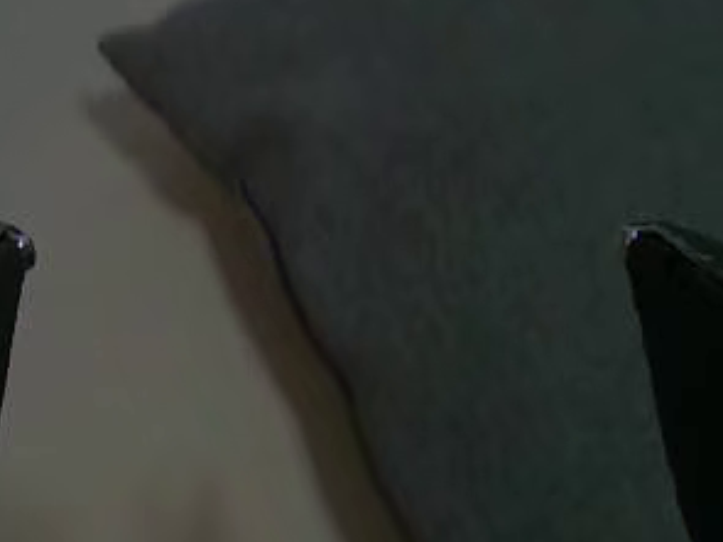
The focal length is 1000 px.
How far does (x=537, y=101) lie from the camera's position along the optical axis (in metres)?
0.318

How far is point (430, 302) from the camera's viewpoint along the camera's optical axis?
299 mm

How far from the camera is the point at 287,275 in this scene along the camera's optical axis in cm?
33.3

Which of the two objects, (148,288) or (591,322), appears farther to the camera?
(148,288)

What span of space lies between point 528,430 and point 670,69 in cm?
12.5

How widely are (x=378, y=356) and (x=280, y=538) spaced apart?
0.312 feet

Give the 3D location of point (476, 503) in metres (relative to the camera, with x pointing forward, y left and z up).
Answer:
(0.275, -0.029, -0.060)

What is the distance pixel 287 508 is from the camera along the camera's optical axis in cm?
36.3

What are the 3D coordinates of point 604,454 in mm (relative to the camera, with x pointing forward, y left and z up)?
(270, -61, -46)

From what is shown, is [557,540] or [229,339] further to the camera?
[229,339]

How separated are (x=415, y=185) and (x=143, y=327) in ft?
0.474

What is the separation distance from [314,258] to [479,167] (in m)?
0.059

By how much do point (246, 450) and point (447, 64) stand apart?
0.157 m

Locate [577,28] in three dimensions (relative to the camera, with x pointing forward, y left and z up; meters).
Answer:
(0.331, -0.071, 0.081)

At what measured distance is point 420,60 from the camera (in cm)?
33.4

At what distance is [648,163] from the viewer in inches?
11.99

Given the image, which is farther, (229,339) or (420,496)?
(229,339)

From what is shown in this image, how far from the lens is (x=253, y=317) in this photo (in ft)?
1.310

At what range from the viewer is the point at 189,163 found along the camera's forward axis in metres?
0.438

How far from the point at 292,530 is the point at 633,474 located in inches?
5.37

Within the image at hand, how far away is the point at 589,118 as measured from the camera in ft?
1.028
